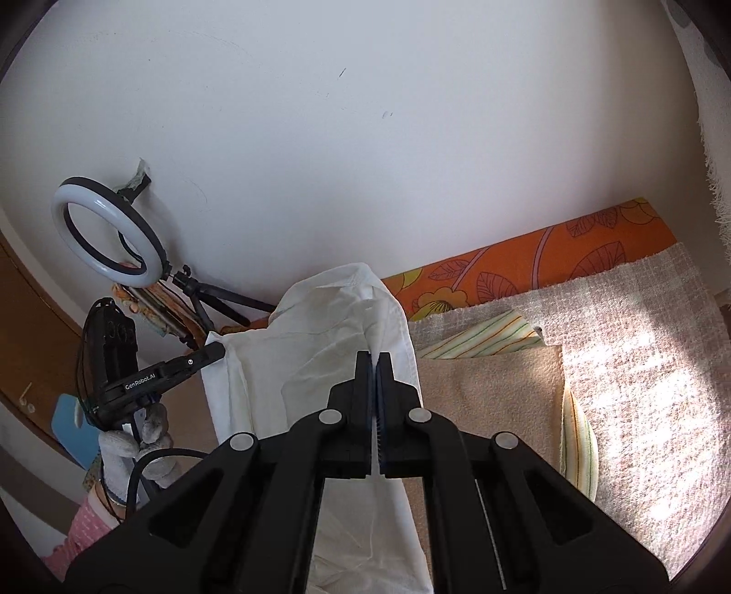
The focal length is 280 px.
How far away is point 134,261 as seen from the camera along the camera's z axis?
1.298ft

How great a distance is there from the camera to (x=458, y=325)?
0.26 m

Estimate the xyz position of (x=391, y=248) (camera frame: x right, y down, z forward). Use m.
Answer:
(0.030, -0.047, 0.343)

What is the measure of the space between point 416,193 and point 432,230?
5.1cm

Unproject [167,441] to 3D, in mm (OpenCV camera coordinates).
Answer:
(-226, 175, 223)

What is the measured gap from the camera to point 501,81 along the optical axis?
16.8cm

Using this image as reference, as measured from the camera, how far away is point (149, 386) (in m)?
0.18

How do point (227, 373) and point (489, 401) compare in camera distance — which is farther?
point (227, 373)

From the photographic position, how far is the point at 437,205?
283 millimetres

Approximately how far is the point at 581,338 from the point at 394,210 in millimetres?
226

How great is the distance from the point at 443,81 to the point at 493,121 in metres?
0.06

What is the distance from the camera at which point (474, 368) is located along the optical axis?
21.2cm

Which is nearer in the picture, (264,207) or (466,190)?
(466,190)

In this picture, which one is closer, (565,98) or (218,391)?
(565,98)

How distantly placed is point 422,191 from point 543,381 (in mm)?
211

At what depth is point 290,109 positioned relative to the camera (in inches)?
8.79

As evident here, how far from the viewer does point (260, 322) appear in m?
0.53

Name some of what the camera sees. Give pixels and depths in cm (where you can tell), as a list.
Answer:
- ring light (108, 233)
- checked blanket (639, 347)
- striped cloth (484, 336): 22.6 cm
- beige towel (493, 393): 18.8 cm
- orange floral sheet (525, 269): 25.5 cm
